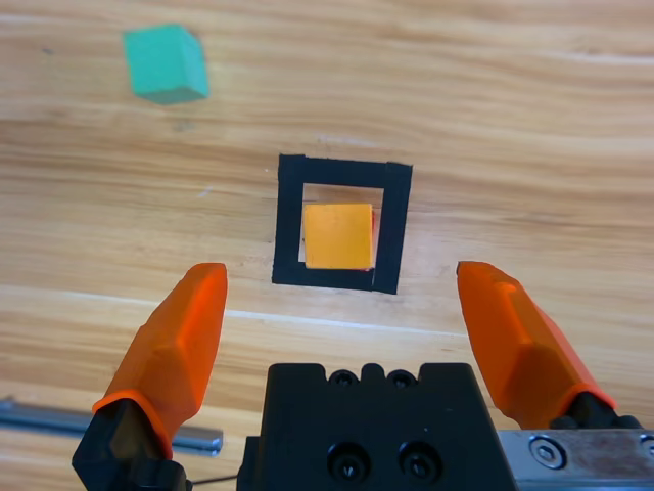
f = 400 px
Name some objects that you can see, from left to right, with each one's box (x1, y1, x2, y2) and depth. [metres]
silver metal rod: [0, 399, 223, 456], 0.356 m
green cube: [124, 25, 209, 104], 0.264 m
orange cube: [303, 204, 374, 270], 0.238 m

